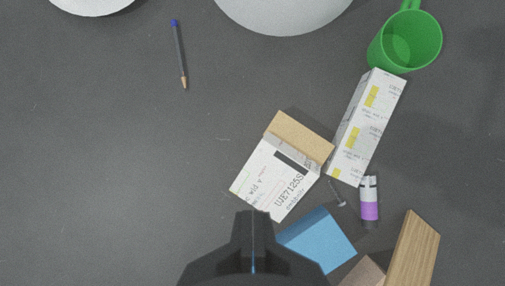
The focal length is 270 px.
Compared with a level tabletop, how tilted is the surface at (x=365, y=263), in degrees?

90

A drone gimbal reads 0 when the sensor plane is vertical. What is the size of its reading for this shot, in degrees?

88

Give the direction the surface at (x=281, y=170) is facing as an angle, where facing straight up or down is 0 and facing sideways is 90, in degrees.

27

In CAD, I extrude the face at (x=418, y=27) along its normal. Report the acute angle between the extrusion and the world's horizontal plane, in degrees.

6

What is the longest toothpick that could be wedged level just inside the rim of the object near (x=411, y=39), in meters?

0.07

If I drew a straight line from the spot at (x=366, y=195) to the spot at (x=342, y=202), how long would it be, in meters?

0.03

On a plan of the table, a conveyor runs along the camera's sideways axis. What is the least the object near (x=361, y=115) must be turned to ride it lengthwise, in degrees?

66

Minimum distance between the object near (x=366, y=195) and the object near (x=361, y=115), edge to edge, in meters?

0.01

